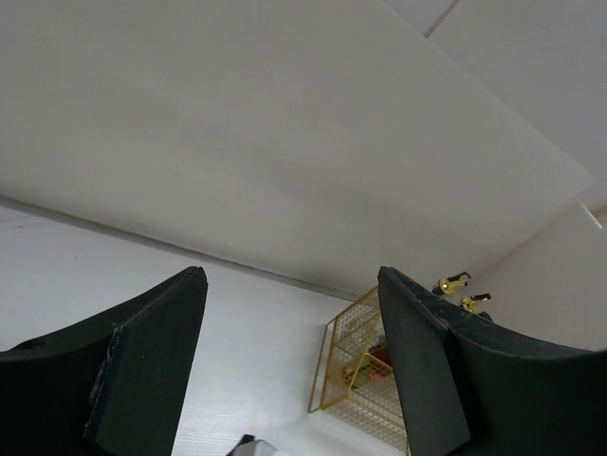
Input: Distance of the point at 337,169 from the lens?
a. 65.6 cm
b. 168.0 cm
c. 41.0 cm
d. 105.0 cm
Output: a.
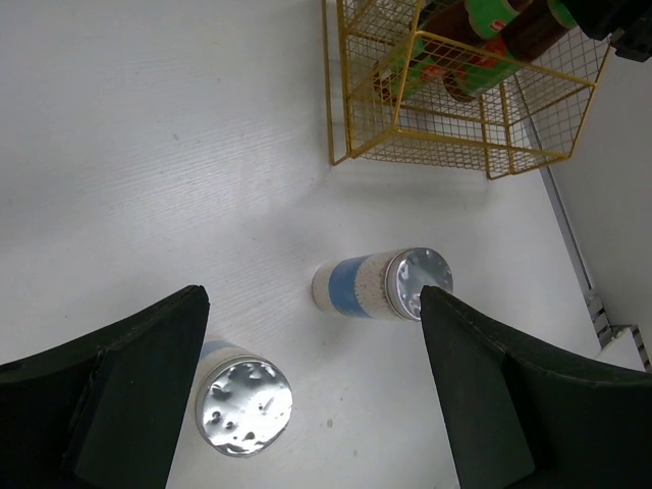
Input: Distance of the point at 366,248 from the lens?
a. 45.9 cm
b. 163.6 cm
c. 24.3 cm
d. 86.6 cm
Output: a.
